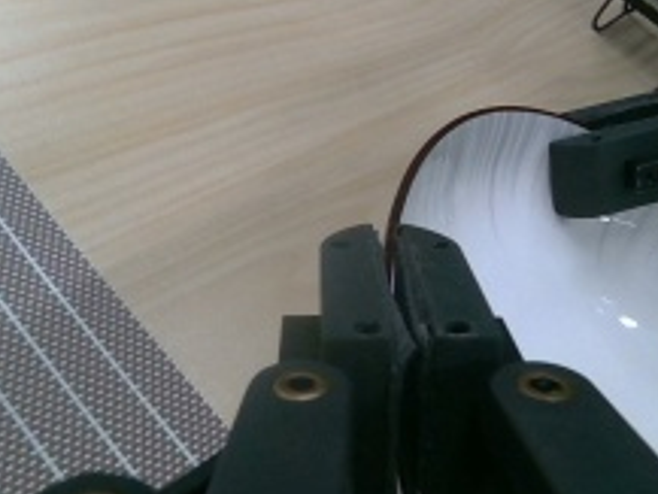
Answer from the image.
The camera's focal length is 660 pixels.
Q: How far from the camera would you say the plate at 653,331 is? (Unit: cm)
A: Approx. 20.1 cm
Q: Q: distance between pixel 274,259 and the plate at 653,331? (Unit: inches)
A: Approx. 4.6 in
